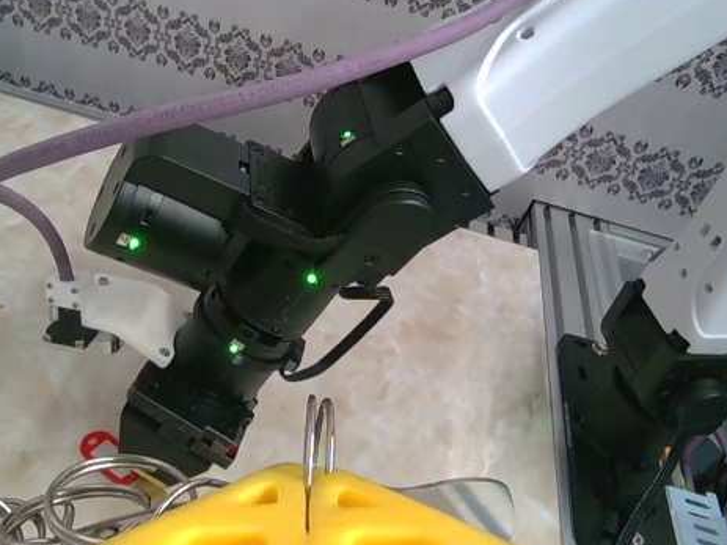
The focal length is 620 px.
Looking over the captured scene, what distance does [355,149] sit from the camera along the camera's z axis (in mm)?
233

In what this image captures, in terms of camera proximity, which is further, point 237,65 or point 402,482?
point 237,65

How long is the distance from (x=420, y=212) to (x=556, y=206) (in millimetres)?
541

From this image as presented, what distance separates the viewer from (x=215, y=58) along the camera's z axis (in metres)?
0.688

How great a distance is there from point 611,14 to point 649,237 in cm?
58.4

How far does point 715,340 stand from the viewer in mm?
379

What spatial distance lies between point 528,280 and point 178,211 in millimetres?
458

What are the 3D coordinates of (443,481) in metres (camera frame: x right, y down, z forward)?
(0.055, 0.146, 0.438)

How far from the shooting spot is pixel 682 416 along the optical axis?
405 millimetres

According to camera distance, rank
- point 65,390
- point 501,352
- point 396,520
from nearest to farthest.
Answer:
point 396,520
point 65,390
point 501,352

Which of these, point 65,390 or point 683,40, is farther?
point 65,390

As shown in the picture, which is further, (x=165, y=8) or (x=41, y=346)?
(x=165, y=8)

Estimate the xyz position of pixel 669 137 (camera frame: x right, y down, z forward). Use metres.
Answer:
(0.316, -0.140, 0.670)

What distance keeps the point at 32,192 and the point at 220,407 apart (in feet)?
1.192

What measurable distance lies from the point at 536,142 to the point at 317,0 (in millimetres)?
472

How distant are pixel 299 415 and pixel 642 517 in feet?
0.820

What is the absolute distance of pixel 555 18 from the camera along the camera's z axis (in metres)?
0.214

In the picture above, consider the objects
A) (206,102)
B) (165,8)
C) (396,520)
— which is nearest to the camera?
(396,520)

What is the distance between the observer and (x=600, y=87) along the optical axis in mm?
227

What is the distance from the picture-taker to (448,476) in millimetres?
451

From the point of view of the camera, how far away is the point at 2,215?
1.708 feet

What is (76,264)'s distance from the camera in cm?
50.1

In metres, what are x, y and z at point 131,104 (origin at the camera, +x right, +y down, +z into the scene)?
(-0.288, -0.209, 0.742)
